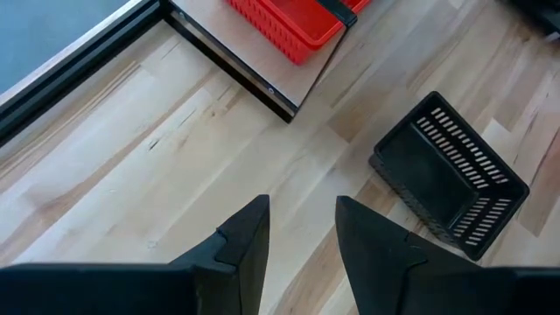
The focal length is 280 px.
left or right of the jaws: the black basket at (459, 187) -> I'd say right.
Do we move right or left to line up with the red basket at (281, 13)? -> Easy: left.
how far in front of the tool tip is the red basket at (281, 13), along the approach
[millimeters] A rough figure will do. -> 181 mm forward.
Give the along-axis distance from the fingertip plane to the black basket at (459, 187). [millimeters] A rough figure will do. -> 236 mm from the fingertips.
